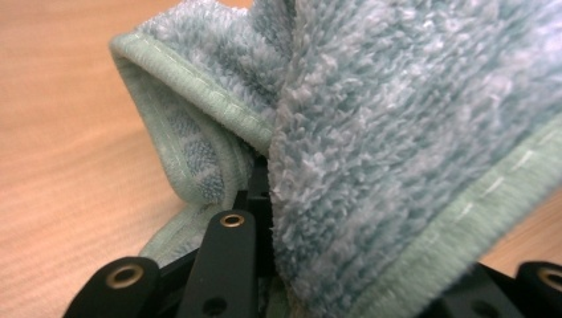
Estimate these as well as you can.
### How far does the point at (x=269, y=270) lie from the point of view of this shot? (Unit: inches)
I'd estimate 3.5 inches.

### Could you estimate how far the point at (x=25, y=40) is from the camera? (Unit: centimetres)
Maybe 19.9 centimetres.

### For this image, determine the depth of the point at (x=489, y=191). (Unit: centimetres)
That's 4.7 centimetres.

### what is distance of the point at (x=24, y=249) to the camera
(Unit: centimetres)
11.5 centimetres, roughly.

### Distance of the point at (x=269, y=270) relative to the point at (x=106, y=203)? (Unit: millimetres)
They're about 87 millimetres apart.

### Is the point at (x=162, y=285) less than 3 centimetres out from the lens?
No

